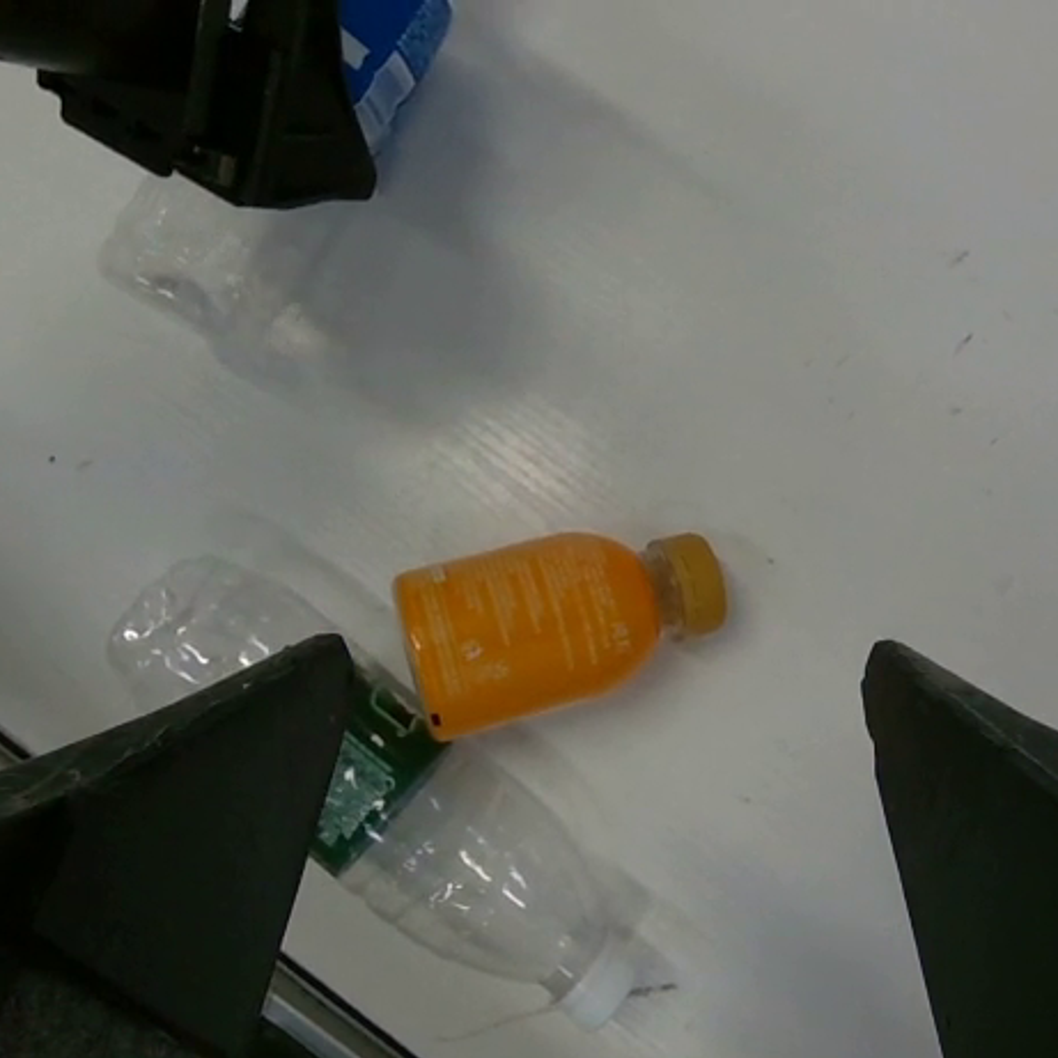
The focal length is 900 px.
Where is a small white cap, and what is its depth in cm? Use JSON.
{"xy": [604, 988], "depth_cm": 32.7}
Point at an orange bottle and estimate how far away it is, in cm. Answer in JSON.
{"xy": [538, 625], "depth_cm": 30.7}
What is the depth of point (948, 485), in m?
0.372
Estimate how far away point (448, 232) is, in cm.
38.8
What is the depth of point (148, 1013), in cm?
9.1
